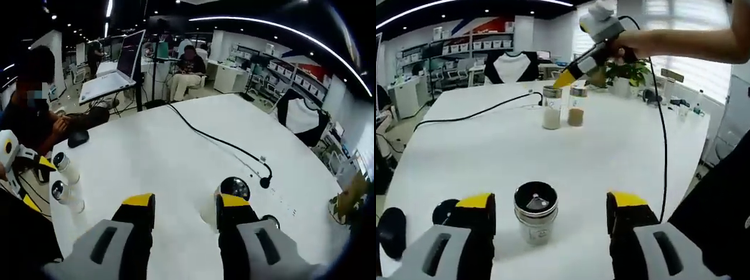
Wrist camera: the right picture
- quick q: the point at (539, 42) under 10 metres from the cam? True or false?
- True
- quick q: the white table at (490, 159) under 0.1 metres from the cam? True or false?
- False
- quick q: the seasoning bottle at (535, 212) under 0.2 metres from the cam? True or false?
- True
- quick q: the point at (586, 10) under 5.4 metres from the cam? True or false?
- True
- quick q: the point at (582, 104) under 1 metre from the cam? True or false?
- True
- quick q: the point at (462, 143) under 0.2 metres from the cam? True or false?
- False
